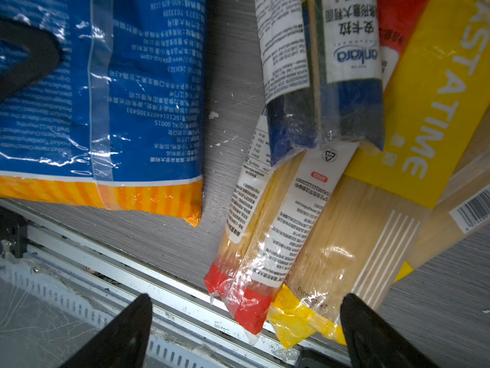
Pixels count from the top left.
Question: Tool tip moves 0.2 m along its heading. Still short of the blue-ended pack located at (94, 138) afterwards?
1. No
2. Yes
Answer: 1.

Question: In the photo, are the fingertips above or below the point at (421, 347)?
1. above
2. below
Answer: 1.

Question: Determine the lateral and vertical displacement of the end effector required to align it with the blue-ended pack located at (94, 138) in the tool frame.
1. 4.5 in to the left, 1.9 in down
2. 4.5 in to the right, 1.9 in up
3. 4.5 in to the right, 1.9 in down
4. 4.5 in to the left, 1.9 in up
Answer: 4.

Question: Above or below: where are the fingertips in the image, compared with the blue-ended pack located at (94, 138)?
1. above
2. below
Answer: 2.

